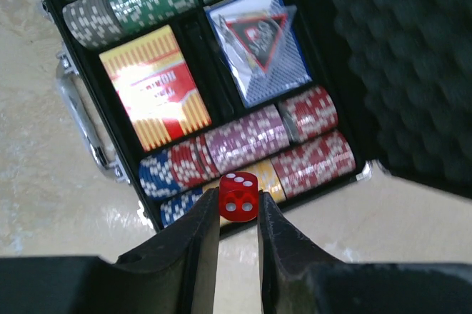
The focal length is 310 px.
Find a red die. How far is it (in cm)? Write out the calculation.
Location: (238, 196)
Edge pixels: (219, 197), (258, 197)
Span in pixels = 258 - 219 = 39 px
True span ~ 1.6 cm
Depth = focal length * true span / span in pixels = 310 * 1.6 / 39 = 12.7 cm
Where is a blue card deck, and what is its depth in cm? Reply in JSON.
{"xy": [258, 43], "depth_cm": 25.4}
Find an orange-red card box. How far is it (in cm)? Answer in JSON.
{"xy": [156, 86], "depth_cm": 26.6}
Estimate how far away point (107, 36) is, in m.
0.256
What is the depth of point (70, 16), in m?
0.244
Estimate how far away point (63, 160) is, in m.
0.302
